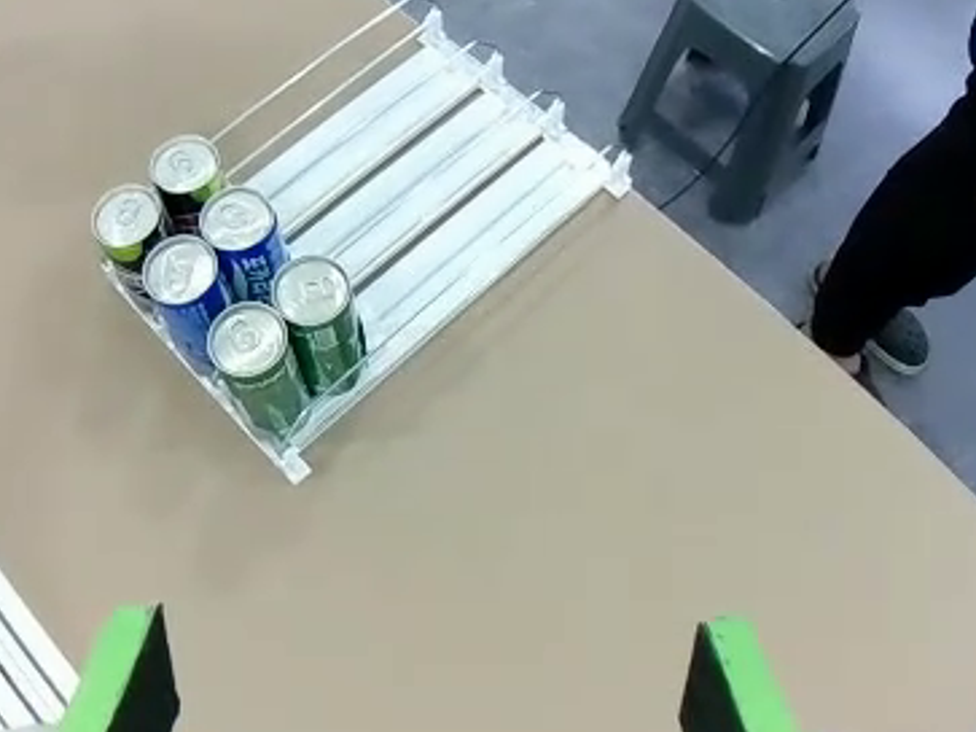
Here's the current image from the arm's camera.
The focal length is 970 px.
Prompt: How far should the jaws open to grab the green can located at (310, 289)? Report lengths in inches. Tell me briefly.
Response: Probably around 1.7 inches.

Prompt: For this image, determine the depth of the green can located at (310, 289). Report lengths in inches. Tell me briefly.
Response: Close to 24.4 inches.

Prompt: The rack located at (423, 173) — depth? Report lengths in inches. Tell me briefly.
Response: Its depth is about 31.9 inches.

